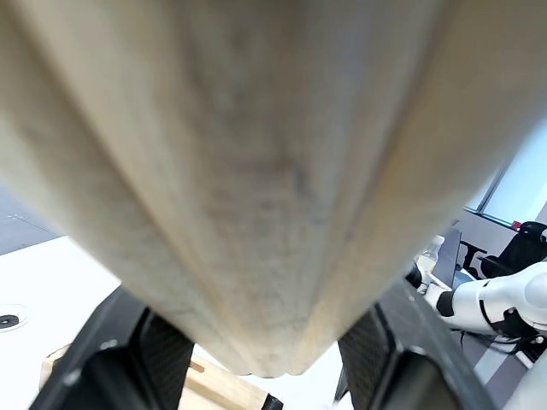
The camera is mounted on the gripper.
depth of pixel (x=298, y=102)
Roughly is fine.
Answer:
3 centimetres
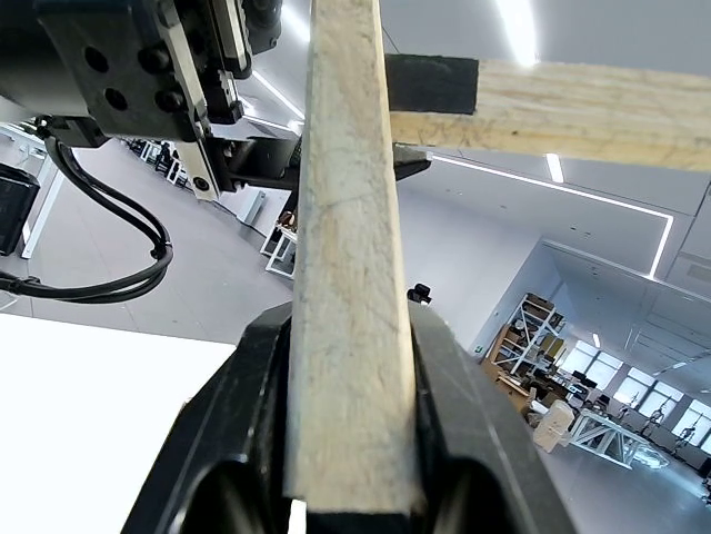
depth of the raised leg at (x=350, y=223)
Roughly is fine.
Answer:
7 centimetres
